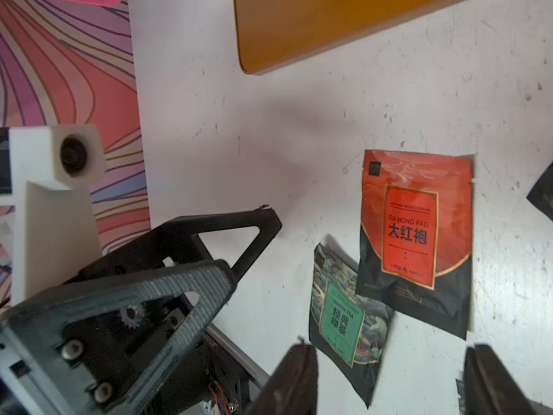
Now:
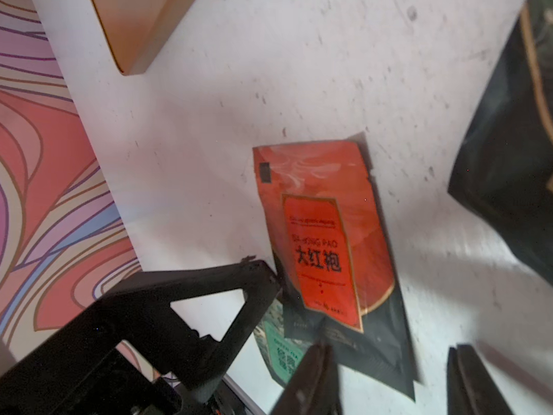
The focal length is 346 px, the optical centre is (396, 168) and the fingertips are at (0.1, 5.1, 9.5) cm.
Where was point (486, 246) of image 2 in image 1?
[545, 232]
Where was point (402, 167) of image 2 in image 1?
[496, 179]
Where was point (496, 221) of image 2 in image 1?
out of view
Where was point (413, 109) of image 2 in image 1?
[514, 147]
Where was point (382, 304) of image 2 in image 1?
[455, 269]
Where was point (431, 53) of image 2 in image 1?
[534, 120]
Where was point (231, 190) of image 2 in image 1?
[325, 178]
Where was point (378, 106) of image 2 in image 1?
[489, 141]
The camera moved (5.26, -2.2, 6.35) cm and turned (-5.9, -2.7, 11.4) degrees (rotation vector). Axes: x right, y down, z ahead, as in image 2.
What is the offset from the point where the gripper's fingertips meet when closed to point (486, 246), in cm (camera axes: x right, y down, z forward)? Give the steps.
Match in image 1: (545, 232)
Lens distortion: small
Corrected for the turn = (545, 232) rotated by (5.9, 2.7, -11.4) degrees = (570, 164)
Shift in x = 570 − 486 = 84 px
Pixels from centre = 570 − 396 = 174 px
Depth = (focal length × move right − pixels from centre × move ahead) / shift = (346 × 5.26 − 174 × 6.35) / 84 = (1819.96 − 1104.9) / 84 = 715.06 / 84 = 8.5 cm
Right of the camera = (x − centre x) × depth / focal length = (486 − 396) × 8.5 / 346 = 2.2 cm
Down from the camera = (y − centre y) × depth / focal length = (246 − 168) × 8.5 / 346 = 1.9 cm
Offset = (right, down, depth) − fingertips = (2.2, 1.9, 8.5) − (0.1, 5.1, 9.5) = (2.1, -3.2, -1.0) cm
Between the fingers? no
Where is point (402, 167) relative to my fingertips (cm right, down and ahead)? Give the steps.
Match in image 1: (496, 179)
Lens distortion: small
Corrected for the turn = (496, 179) rotated by (5.9, 2.7, -11.4) degrees = (511, 121)
Shift in x = 511 − 402 = 109 px
Pixels from centre = 511 − 396 = 115 px
Depth = (focal length × move right − pixels from centre × move ahead) / shift = (346 × 5.26 − 115 × 6.35) / 109 = (1819.96 − 730.25) / 109 = 1089.71 / 109 = 10.0 cm
Right of the camera = (x − centre x) × depth / focal length = (402 − 396) × 10.0 / 346 = 0.2 cm
Down from the camera = (y − centre y) × depth / focal length = (167 − 168) × 10.0 / 346 = 0.0 cm
Offset = (right, down, depth) − fingertips = (0.2, 0.0, 10.0) − (0.1, 5.1, 9.5) = (0.1, -5.1, 0.5) cm
Between the fingers? no
